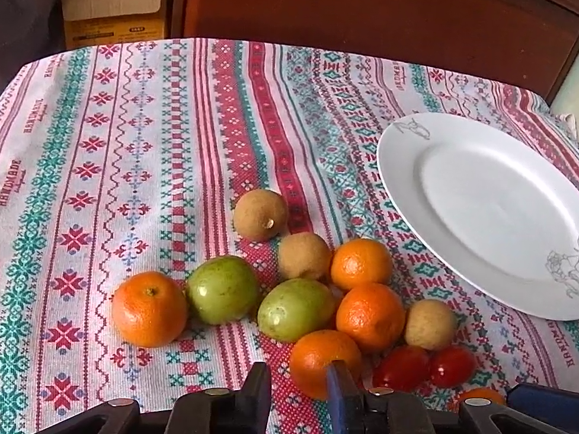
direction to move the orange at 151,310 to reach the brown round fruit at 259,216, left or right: right
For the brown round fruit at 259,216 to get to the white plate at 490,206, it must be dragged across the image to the right.
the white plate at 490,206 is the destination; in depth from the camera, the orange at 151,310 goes farther
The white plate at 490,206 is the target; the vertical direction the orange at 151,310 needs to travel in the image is up.
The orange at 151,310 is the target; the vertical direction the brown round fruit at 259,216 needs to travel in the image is down.
